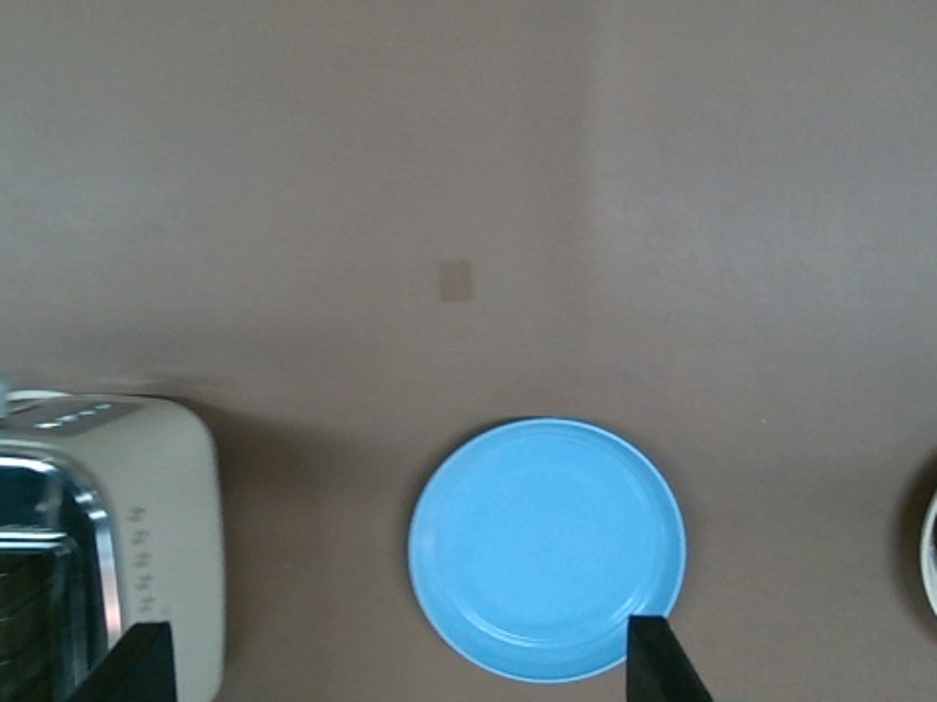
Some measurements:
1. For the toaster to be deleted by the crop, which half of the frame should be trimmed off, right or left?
Left.
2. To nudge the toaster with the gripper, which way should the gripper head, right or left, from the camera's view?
Left.
